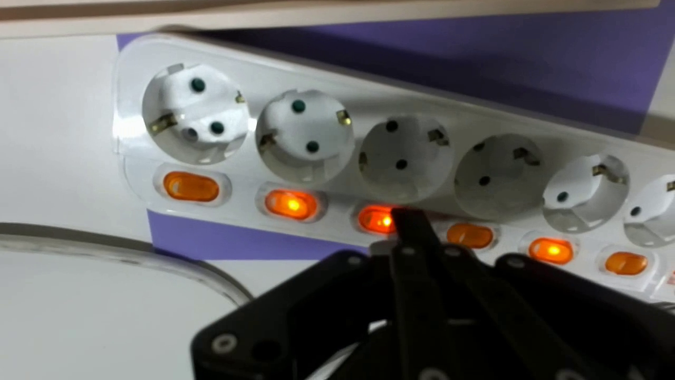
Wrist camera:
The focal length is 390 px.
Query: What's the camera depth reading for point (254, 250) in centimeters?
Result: 21.8 cm
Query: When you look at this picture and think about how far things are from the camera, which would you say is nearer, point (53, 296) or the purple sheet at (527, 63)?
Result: The purple sheet at (527, 63)
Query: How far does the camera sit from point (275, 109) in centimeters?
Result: 16.4 cm
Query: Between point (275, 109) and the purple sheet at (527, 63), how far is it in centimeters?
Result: 12.2 cm
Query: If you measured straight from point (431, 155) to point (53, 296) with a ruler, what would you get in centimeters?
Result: 22.4 cm
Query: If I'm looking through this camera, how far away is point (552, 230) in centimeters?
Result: 18.2 cm
